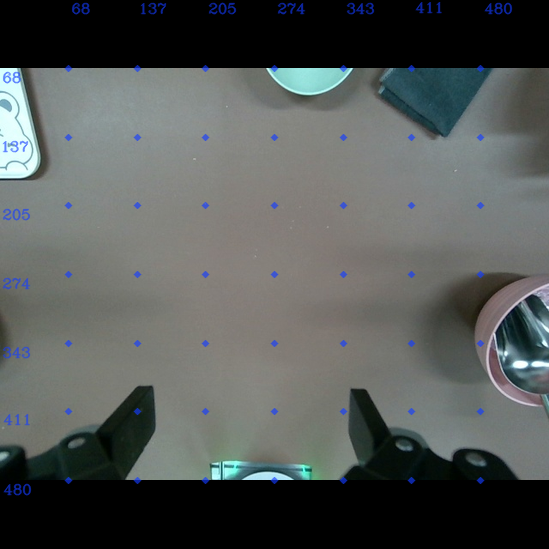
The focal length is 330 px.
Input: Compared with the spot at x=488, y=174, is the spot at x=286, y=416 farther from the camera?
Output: Yes.
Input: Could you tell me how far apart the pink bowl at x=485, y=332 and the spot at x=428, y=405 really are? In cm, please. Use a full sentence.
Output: The vector from the pink bowl at x=485, y=332 to the spot at x=428, y=405 has a length of 19.7 cm.
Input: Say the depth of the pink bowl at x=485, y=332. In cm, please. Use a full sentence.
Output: Along the camera's viewing axis, the pink bowl at x=485, y=332 is 46.1 cm out.
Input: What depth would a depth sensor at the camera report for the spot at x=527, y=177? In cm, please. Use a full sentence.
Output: Along the camera's viewing axis, the spot at x=527, y=177 is 46.7 cm out.
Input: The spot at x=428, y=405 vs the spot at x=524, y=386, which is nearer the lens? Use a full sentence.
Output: Of the two, the spot at x=428, y=405 and the spot at x=524, y=386, the one nearest the camera is the spot at x=524, y=386.
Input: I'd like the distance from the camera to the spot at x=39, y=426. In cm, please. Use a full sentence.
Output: The spot at x=39, y=426 sits 61.4 cm from the camera.
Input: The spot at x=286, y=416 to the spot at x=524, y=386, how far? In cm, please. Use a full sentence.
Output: The segment joining the spot at x=286, y=416 and the spot at x=524, y=386 has a length of 37.5 cm.
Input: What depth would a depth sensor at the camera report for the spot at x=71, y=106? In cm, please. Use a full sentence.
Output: Measured from the camera, the spot at x=71, y=106 is 44.8 cm away.
